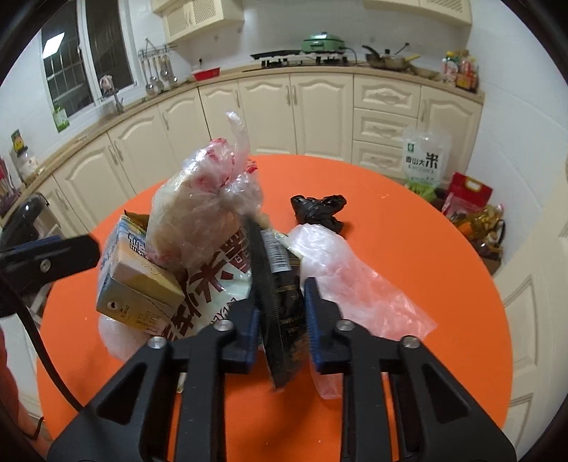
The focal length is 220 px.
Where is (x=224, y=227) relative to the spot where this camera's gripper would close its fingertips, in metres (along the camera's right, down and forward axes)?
(-0.036, -0.038, 0.002)

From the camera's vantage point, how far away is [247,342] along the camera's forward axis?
7.1cm

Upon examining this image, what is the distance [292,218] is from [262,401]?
0.552 ft

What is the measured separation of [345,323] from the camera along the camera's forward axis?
3.03 inches

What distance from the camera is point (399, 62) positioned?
92.5 centimetres

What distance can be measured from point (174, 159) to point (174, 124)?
0.273 metres

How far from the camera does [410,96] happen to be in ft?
3.025

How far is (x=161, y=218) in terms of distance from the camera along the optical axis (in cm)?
11.6

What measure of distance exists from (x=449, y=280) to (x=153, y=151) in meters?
1.645

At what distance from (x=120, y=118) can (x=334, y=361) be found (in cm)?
156.2

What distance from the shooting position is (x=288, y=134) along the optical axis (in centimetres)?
146.3

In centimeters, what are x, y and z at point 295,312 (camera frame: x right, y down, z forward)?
(0.7, 4.2, 10.4)

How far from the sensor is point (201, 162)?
11.9 cm

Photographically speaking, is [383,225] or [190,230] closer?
[190,230]

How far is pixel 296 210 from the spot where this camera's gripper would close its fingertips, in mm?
105

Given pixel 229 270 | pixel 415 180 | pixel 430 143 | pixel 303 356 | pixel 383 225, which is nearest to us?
pixel 303 356

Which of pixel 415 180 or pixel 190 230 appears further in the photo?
pixel 415 180

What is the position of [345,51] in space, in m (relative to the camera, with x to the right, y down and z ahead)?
(0.446, -1.225, 1.093)

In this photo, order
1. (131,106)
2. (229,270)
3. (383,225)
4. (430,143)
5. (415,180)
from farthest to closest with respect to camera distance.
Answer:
(131,106) → (415,180) → (430,143) → (383,225) → (229,270)

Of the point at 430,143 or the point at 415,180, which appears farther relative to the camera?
the point at 415,180

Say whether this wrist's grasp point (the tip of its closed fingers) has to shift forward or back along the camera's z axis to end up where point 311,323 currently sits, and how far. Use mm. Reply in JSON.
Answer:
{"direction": "back", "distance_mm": 45}

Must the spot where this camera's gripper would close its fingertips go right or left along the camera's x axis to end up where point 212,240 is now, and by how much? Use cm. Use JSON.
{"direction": "left", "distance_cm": 4.4}

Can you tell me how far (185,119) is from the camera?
56.26 inches

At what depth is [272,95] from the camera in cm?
128.0

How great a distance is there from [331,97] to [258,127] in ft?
1.960

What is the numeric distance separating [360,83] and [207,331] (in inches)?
54.23

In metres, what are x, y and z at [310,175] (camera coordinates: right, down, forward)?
(0.037, -0.069, 0.277)
